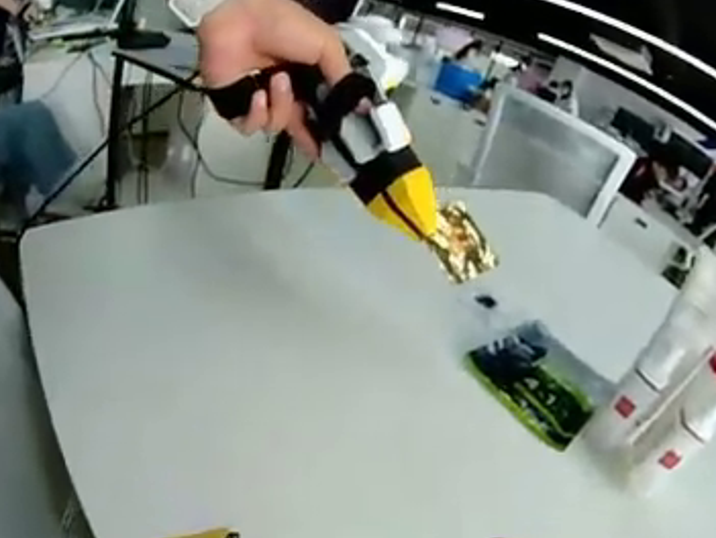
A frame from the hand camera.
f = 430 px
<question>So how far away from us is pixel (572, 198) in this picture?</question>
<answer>114.5 cm</answer>
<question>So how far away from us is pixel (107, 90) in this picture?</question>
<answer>130.5 cm</answer>
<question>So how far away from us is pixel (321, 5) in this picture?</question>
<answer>61.1 cm</answer>
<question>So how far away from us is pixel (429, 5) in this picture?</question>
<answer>486.3 cm</answer>
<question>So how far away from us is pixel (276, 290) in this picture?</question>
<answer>35.4 cm</answer>
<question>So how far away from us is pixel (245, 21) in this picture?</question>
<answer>23.5 cm</answer>
